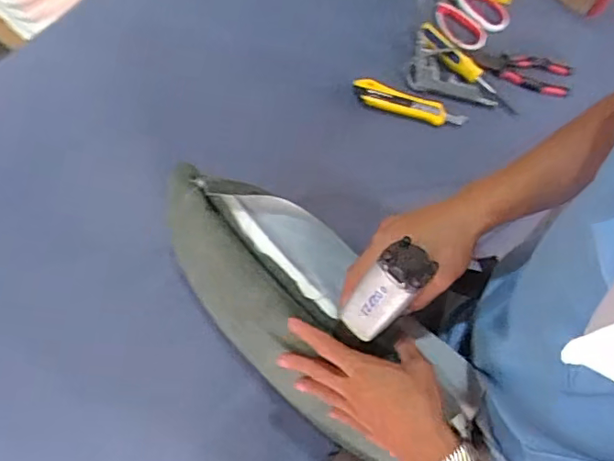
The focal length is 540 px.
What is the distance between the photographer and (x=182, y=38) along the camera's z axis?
851 mm

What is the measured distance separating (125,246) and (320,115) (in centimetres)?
34.1

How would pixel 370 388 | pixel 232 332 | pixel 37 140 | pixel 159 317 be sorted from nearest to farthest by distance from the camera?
1. pixel 370 388
2. pixel 232 332
3. pixel 159 317
4. pixel 37 140

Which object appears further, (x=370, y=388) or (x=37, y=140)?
(x=37, y=140)

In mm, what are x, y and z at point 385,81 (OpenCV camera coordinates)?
(115, -219, 795)

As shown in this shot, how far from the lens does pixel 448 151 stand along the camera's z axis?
78.1 centimetres

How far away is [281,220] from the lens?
1.875 feet

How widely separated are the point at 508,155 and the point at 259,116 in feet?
1.223

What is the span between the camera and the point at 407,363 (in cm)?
48.6

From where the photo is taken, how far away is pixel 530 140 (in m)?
0.784

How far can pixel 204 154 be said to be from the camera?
32.75 inches

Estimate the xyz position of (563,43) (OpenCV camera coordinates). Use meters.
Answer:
(0.380, -0.276, 0.799)

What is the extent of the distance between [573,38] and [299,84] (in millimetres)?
410

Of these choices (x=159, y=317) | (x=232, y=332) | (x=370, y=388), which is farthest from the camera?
(x=159, y=317)

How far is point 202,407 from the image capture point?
0.690 m

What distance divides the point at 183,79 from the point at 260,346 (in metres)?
0.462

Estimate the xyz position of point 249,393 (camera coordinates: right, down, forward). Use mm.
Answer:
(-73, 206, 684)

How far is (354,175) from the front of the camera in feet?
2.553

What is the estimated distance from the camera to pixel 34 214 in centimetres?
79.4

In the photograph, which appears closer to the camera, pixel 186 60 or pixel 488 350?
pixel 488 350

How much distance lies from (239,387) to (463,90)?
52.0cm

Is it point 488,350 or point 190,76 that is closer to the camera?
point 488,350

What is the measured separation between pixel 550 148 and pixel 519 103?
0.350 metres
